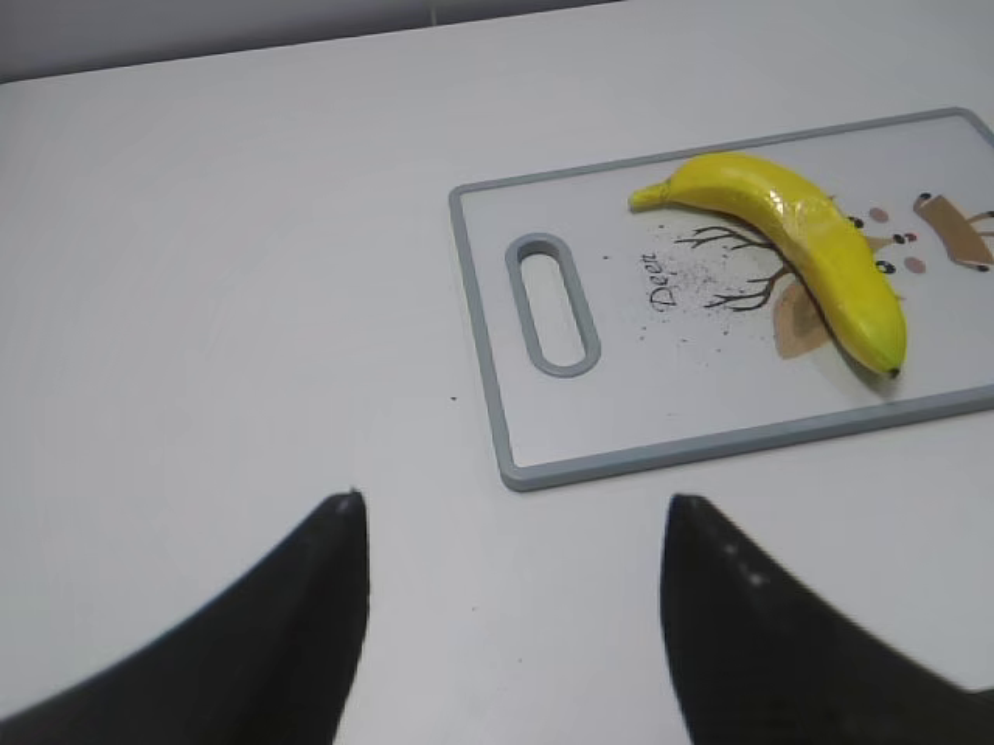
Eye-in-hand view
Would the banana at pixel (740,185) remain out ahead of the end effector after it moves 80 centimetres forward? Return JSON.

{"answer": false}

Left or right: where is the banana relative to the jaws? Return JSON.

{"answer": "right"}

